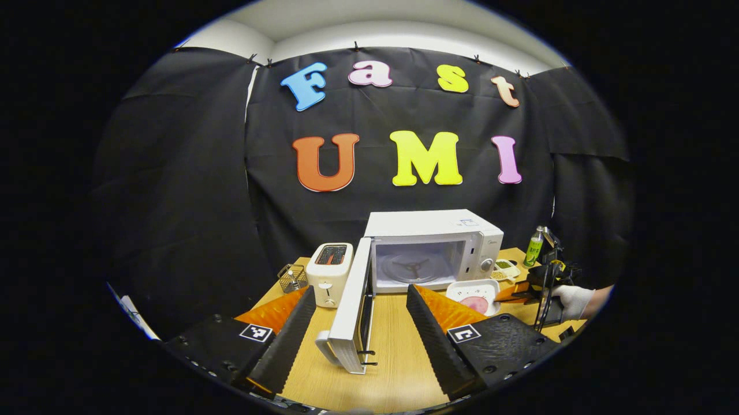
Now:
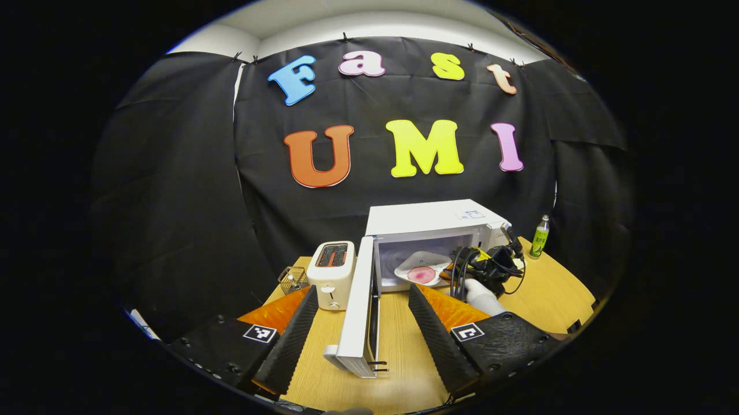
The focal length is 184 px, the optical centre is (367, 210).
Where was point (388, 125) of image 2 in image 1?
[392, 136]
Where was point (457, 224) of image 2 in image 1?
[451, 230]
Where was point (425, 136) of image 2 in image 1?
[426, 147]
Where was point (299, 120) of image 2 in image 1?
[308, 126]
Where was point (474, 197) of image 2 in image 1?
[471, 208]
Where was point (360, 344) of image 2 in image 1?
[351, 330]
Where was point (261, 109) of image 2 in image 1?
[273, 113]
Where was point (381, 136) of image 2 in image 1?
[385, 145]
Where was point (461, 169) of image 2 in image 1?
[459, 180]
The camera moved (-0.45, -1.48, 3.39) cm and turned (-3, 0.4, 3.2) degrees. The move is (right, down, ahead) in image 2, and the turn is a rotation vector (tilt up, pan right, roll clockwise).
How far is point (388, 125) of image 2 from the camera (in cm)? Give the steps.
In image 1: (392, 136)
Lens distortion: too large to triangulate
Depth by eye ≈ 71.0 cm
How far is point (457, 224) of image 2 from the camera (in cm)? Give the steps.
In image 1: (451, 230)
Lens distortion: too large to triangulate
Depth by eye ≈ 43.2 cm
